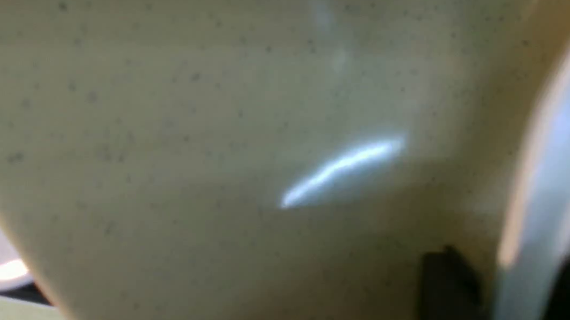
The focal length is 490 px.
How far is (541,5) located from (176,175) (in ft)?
0.315

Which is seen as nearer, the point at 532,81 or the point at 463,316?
the point at 463,316

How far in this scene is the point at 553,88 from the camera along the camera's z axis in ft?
0.360

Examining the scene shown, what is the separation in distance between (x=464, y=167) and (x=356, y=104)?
0.109 feet

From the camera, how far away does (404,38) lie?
124 mm

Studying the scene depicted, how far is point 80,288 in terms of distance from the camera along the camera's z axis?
0.360 ft

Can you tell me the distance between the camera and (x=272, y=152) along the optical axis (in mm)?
125

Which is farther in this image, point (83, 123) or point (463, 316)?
point (83, 123)

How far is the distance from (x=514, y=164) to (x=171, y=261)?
88 millimetres

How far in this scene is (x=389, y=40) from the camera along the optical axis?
0.408 feet

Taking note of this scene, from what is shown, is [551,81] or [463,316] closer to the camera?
[463,316]

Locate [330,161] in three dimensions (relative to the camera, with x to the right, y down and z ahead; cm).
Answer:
(1.2, 0.0, 12.9)

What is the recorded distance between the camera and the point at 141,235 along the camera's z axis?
0.117m

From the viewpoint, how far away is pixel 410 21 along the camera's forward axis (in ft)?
0.400

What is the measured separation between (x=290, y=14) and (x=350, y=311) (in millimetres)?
78

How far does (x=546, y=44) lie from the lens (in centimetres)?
11.3

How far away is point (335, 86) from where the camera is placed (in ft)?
0.420

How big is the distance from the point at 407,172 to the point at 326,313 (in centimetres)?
4.3

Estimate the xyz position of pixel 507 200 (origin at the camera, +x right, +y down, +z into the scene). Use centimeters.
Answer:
(5.5, 1.0, 11.8)

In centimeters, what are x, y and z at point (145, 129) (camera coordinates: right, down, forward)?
(-3.4, -0.8, 12.2)

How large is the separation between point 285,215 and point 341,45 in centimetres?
4.6
